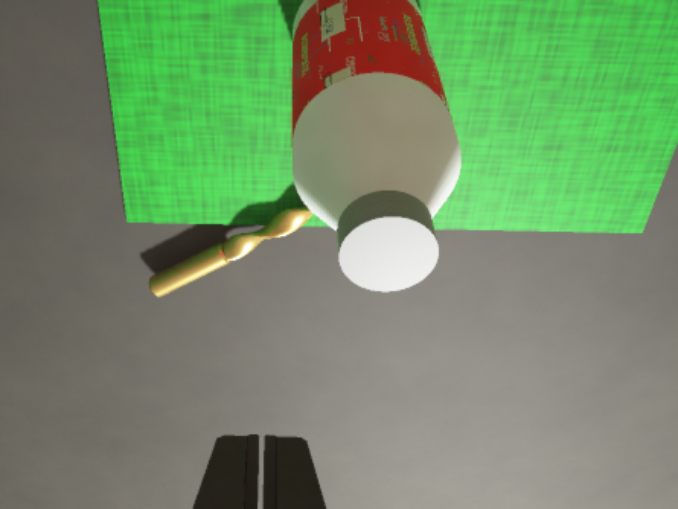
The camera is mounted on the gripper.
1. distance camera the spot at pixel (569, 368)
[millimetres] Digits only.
517
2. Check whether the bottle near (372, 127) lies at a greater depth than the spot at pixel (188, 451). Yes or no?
no
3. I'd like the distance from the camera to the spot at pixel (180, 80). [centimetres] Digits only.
36.8
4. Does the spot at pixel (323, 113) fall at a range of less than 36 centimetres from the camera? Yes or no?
yes
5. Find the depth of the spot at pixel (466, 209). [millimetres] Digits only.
427
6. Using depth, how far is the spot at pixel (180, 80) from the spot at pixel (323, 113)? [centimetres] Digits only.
13.1
